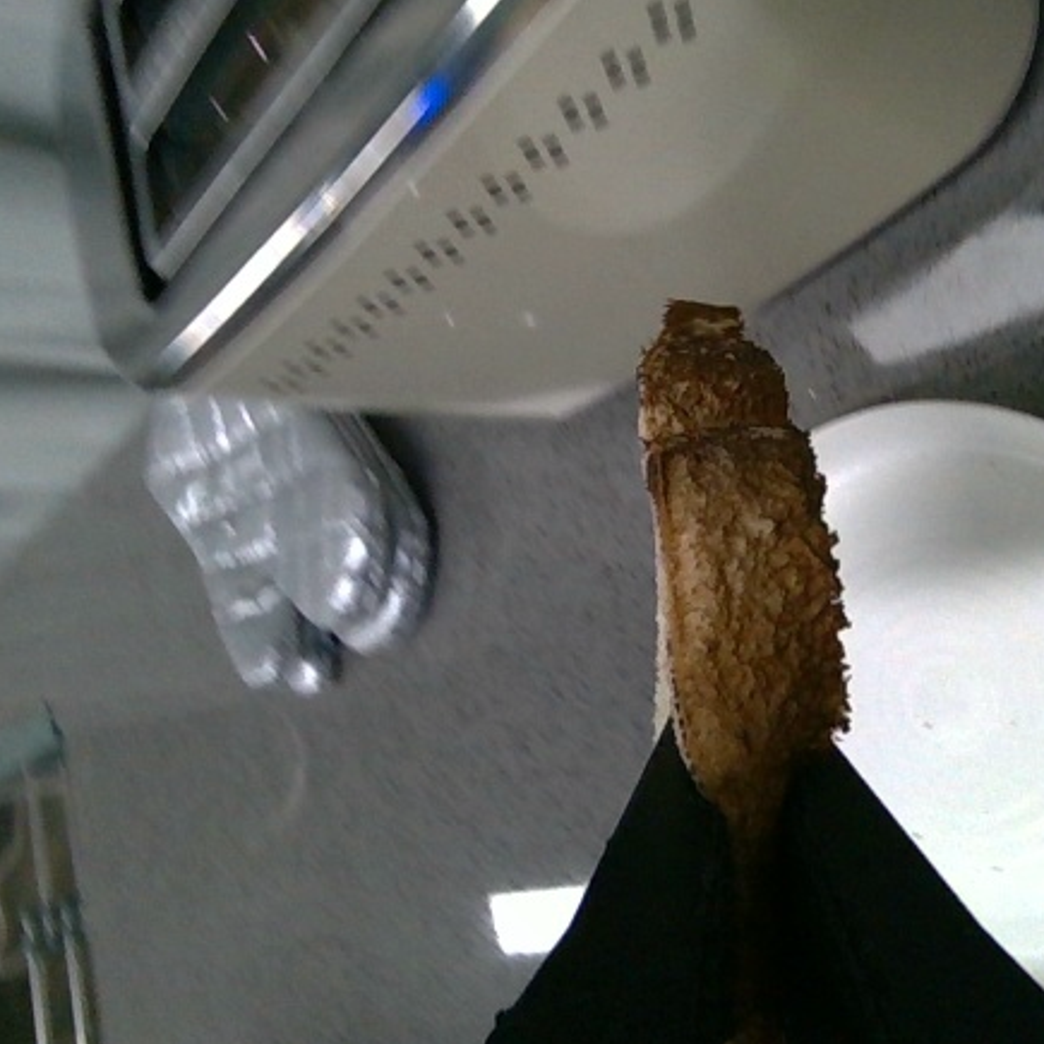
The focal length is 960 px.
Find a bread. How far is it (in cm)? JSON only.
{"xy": [750, 594], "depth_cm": 8.4}
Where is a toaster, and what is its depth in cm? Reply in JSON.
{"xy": [406, 157], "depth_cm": 19.7}
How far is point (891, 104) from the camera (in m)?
0.24
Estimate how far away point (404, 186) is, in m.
0.20
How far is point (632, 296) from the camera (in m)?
0.29
